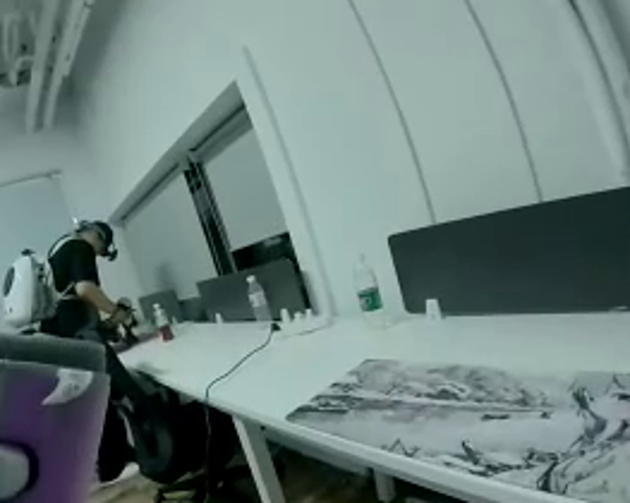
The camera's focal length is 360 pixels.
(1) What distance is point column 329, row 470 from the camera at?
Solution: 5.2 ft
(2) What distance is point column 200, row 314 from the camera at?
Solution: 6.9 ft
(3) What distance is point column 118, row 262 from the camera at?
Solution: 9.6 ft
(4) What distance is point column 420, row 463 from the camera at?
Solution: 1.5 ft
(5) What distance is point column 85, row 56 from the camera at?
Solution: 7.8 ft
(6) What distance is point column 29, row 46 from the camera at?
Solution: 6.6 ft
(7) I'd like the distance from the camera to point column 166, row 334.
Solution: 6.0 ft
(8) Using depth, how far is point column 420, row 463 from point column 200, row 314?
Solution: 6.0 ft
